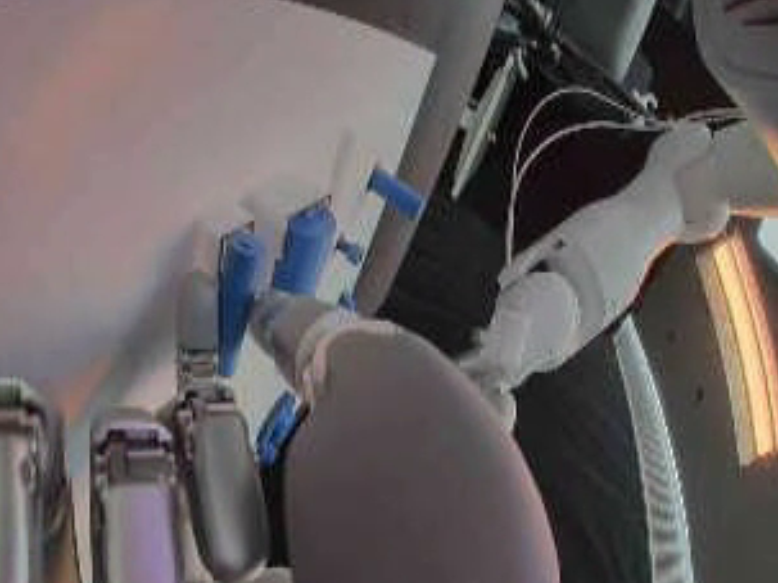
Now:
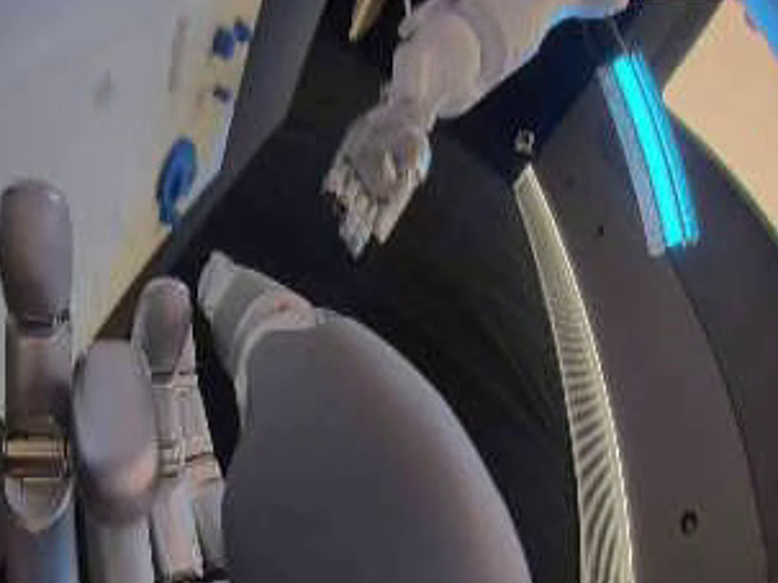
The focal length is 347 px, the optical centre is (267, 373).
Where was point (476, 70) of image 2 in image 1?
[574, 327]
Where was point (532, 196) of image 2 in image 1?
[631, 348]
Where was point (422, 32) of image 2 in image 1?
[521, 291]
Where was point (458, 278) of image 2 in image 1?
[549, 454]
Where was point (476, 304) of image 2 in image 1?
[566, 482]
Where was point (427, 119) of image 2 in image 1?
[516, 385]
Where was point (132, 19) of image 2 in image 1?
[242, 373]
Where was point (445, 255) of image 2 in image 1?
[538, 429]
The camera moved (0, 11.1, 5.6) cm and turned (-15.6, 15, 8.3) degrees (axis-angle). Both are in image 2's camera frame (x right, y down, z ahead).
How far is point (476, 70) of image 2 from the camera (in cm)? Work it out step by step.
In image 1: (574, 327)
Lens distortion: too large to triangulate
Estimated depth ≈ 29.8 cm
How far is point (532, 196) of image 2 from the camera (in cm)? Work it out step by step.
In image 1: (631, 348)
Lens distortion: too large to triangulate
Estimated depth ≈ 230.8 cm
